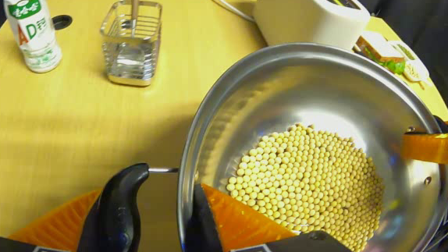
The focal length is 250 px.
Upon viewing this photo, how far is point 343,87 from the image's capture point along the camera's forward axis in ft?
0.827

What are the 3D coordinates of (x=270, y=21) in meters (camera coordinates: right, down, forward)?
(0.104, -0.226, 0.454)

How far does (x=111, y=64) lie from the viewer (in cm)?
30.9

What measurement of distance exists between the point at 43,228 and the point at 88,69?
0.334 m

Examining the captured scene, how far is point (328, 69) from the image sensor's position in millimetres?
233

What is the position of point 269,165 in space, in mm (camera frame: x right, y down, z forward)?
(44, 43, 232)

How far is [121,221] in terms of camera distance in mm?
106

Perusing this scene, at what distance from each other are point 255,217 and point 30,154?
27.7cm

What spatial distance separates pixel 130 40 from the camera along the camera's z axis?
269 millimetres

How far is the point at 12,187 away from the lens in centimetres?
20.9

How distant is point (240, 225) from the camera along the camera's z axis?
10.7cm

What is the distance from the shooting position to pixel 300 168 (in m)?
0.240

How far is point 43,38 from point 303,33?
0.402 metres

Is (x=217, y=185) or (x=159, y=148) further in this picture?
(x=159, y=148)

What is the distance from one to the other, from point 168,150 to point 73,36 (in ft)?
0.995

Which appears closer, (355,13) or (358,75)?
(358,75)

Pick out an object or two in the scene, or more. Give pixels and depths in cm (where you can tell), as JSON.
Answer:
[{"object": "wooden table", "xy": [18, 150], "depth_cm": 23.4}, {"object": "steel pot", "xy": [314, 103], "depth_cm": 26.2}, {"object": "wire utensil rack", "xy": [131, 44]}, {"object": "drink bottle", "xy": [30, 21], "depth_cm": 22.3}]
